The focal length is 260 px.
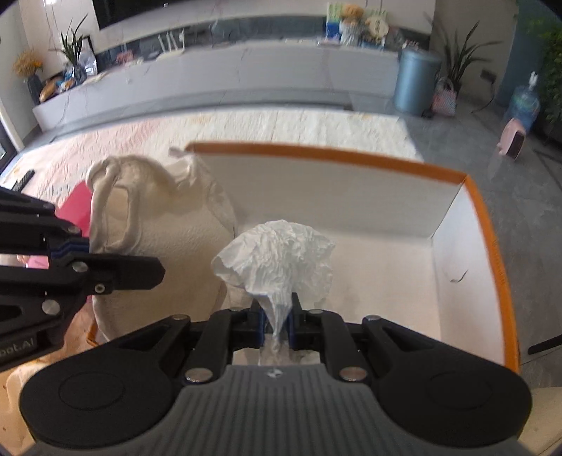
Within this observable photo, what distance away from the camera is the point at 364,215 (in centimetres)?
25.9

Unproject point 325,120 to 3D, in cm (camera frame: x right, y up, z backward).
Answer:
(9.2, 21.8, -45.5)

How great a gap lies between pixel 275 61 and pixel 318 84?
30.5 centimetres

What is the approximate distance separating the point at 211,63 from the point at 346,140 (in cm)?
141.3

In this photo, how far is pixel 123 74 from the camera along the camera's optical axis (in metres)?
1.360

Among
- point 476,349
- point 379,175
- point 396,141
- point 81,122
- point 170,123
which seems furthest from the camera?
point 81,122

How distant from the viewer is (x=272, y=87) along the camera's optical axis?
1.467 meters

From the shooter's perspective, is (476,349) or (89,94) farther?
(89,94)

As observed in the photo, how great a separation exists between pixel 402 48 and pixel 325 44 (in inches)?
18.17

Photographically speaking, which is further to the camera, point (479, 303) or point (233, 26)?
point (233, 26)

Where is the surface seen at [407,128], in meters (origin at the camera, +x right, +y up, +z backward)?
(0.710, 0.583, -1.208)

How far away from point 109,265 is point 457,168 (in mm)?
1359

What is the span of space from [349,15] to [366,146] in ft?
4.700

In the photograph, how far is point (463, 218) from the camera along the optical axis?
190 mm

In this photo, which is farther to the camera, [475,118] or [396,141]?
[475,118]

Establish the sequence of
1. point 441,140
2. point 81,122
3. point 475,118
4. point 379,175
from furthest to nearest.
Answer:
1. point 81,122
2. point 475,118
3. point 441,140
4. point 379,175

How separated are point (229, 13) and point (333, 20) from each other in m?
0.674

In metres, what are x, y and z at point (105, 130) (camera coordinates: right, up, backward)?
(-0.427, 0.264, -0.515)

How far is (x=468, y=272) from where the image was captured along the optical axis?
17.2cm

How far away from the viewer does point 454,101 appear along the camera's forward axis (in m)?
1.216

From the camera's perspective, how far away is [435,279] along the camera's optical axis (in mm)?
235

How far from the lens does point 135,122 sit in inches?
19.99

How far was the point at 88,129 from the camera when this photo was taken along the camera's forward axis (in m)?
1.461
